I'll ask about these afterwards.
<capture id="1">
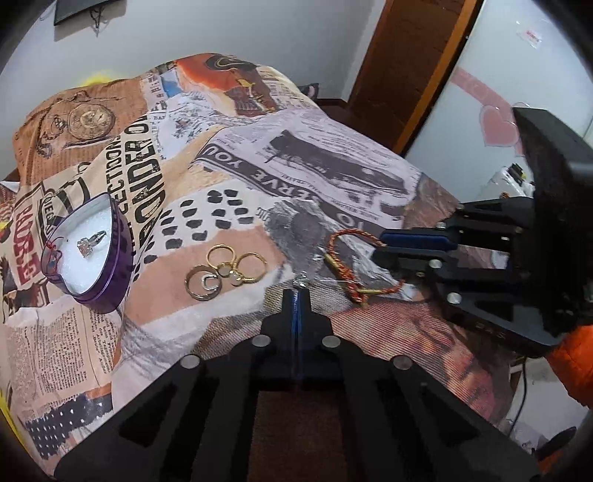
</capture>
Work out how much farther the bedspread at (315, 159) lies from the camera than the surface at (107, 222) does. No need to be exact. Something like 11 centimetres.
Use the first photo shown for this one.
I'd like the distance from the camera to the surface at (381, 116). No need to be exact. Estimated at 169 centimetres.
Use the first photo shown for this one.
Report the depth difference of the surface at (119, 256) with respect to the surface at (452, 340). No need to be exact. 4 centimetres, approximately.
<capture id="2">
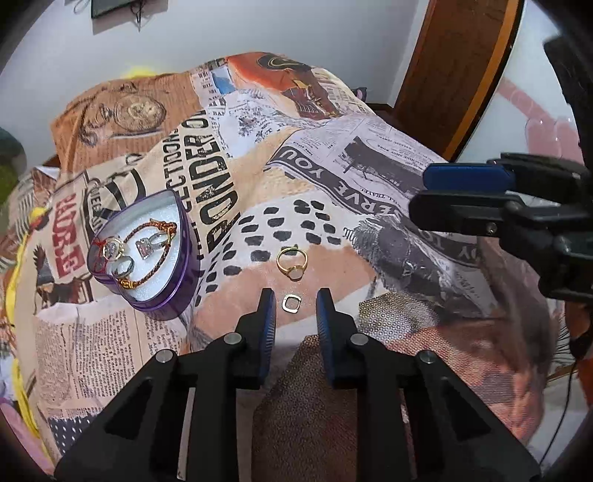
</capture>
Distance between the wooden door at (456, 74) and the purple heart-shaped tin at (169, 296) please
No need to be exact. It comes to 205 centimetres.
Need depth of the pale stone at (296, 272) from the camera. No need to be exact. Close to 13 centimetres.
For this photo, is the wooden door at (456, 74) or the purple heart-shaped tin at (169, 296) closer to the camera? the purple heart-shaped tin
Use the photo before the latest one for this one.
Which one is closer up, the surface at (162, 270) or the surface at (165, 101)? The surface at (162, 270).
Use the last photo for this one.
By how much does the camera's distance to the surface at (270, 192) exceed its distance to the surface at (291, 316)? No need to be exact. 5 centimetres.
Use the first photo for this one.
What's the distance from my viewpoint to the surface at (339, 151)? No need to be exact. Somewhere near 28 centimetres.
